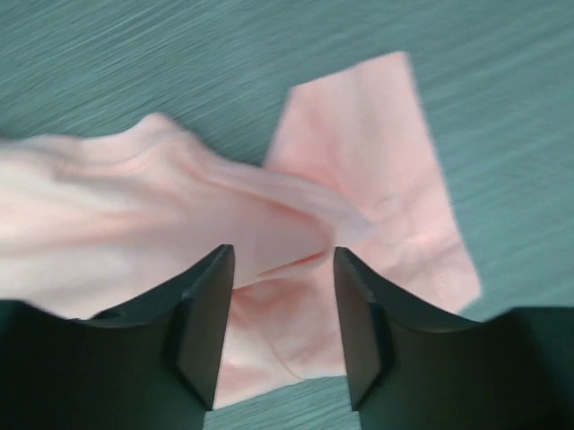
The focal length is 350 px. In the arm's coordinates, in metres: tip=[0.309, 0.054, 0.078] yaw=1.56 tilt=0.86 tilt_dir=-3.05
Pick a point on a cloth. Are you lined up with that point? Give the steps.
Cloth: at (108, 215)
Going straight down, the gripper lands at: (288, 249)
Offset right in the picture ≈ -0.097 m
Offset up in the picture ≈ 0.016 m
Picture right, in the arm's axes = (cos(yaw), sin(yaw)) = (cos(1.56), sin(1.56)) = (0.011, 1.000)
Picture up, in the arm's axes = (-sin(yaw), cos(yaw)) = (-1.000, 0.011)
Move = offset right × picture right + offset up × picture up = -0.097 × (0.011, 1.000) + 0.016 × (-1.000, 0.011) = (-0.017, -0.097) m
New position = tip + move = (0.309, 0.054) + (-0.017, -0.097) = (0.292, -0.043) m
Distance to move = √((-0.017)² + (-0.097)²) = 0.098 m
Lined up (within 0.02 m)? 0.098 ≥ 0.02, so no
